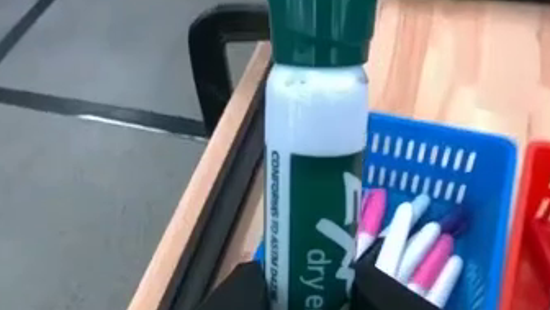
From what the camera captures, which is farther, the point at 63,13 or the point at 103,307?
the point at 63,13

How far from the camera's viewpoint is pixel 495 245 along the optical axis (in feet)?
0.837

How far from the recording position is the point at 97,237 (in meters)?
1.383

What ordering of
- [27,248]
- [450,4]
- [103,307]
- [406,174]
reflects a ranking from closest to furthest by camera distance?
[406,174], [450,4], [103,307], [27,248]

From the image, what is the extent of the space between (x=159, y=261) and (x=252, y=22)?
207 mm

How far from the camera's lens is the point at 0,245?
1.387 metres

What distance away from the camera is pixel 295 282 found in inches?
3.50

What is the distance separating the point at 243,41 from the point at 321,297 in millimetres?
376

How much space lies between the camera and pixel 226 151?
371mm

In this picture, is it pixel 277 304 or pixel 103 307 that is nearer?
pixel 277 304

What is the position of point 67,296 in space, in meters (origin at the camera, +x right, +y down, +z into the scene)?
(-0.511, 0.346, 1.266)

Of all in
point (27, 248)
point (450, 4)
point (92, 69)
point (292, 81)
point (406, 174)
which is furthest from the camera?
point (92, 69)

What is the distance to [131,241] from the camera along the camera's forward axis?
136.3cm

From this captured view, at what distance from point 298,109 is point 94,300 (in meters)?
1.305

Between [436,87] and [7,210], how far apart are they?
1387 millimetres

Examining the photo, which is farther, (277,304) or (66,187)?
(66,187)

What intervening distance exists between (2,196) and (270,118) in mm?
1630

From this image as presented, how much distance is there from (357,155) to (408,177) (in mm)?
258

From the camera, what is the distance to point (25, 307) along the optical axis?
4.112 ft

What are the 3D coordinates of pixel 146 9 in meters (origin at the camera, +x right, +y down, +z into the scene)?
(-0.503, -0.564, 2.099)

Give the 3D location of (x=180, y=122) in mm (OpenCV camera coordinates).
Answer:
(-294, -99, 1652)

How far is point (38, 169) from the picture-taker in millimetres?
1565

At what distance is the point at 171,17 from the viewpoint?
2.047 m
